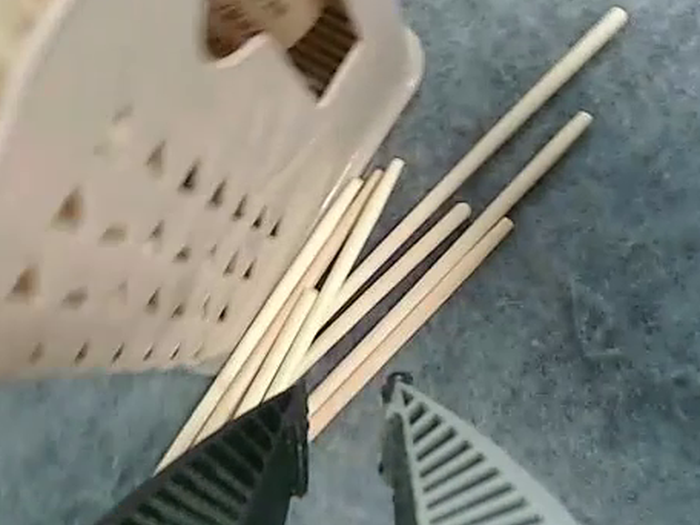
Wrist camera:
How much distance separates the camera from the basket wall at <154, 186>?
15cm.
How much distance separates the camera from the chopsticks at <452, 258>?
23cm.
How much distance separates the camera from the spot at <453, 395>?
23cm.
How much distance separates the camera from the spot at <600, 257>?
22cm.
